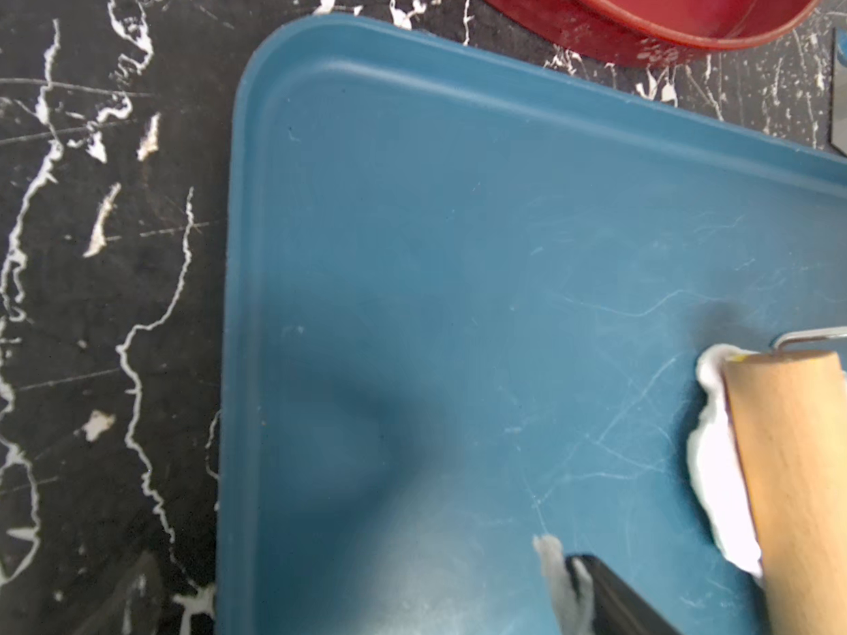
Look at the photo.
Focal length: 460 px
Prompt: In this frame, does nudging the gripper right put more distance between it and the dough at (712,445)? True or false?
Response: false

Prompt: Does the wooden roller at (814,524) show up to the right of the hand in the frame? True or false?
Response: true

